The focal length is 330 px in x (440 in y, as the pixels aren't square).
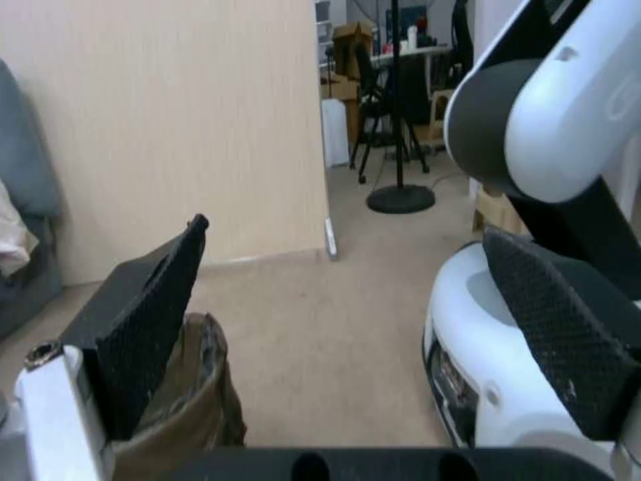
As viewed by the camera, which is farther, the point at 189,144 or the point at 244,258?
the point at 244,258

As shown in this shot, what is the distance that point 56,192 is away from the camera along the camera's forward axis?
128.7 cm

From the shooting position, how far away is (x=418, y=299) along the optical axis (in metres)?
1.062

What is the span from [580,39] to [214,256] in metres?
1.335

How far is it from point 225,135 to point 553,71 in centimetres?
117.6

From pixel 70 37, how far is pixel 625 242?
1.672 meters

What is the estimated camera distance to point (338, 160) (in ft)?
9.854

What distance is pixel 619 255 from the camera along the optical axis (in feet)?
1.552

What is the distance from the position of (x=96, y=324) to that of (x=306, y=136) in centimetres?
133.0

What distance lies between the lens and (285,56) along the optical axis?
128.5 centimetres

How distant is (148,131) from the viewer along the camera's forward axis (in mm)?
1299

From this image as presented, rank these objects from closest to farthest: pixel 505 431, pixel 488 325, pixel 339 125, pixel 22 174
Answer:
1. pixel 505 431
2. pixel 488 325
3. pixel 22 174
4. pixel 339 125

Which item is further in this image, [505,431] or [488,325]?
[488,325]

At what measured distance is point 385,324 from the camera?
3.182ft

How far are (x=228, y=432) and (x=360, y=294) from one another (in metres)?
0.702

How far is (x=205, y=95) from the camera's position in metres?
1.290

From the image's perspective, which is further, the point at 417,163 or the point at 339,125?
the point at 339,125

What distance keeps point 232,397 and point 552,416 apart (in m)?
0.437

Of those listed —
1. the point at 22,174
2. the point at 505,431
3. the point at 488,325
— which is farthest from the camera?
the point at 22,174

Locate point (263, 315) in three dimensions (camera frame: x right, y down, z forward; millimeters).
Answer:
(-193, 185, 1072)

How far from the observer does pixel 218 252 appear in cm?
143.0

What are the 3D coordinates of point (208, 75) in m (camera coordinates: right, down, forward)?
(-0.447, -0.491, 1.275)

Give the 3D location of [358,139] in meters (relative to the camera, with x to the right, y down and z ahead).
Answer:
(0.369, -0.773, 3.292)
